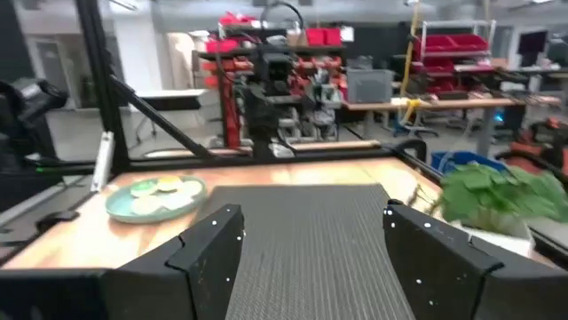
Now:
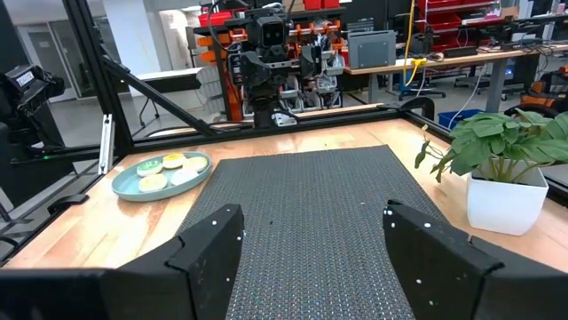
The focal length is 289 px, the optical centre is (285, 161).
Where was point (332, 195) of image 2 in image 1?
[324, 231]
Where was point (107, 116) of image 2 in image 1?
[107, 134]
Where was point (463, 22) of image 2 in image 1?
[456, 68]
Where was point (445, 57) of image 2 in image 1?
[438, 99]
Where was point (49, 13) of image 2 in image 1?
[59, 26]
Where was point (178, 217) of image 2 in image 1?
hidden
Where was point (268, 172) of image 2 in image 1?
[262, 202]
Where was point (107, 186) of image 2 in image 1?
[99, 204]
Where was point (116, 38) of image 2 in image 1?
[123, 56]
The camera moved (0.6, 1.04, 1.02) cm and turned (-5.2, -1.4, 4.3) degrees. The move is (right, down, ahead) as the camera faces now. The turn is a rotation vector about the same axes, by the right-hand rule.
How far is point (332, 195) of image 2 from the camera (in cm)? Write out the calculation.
In image 1: (324, 231)
Lens distortion: small
With the camera's turn undone = (324, 231) rotated by (5.2, 1.4, -4.3) degrees = (335, 201)
Disparity in y = 201 - 195 = 6 px, too small to triangulate
Estimated depth ≈ 44.2 cm
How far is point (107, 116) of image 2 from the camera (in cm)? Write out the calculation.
In image 1: (107, 134)
Lens distortion: small
With the camera's turn undone = (107, 134) rotated by (5.2, 1.4, -4.3) degrees = (112, 121)
Disparity in x = 112 - 107 = 5 px, too small to triangulate
Estimated depth ≈ 67.6 cm
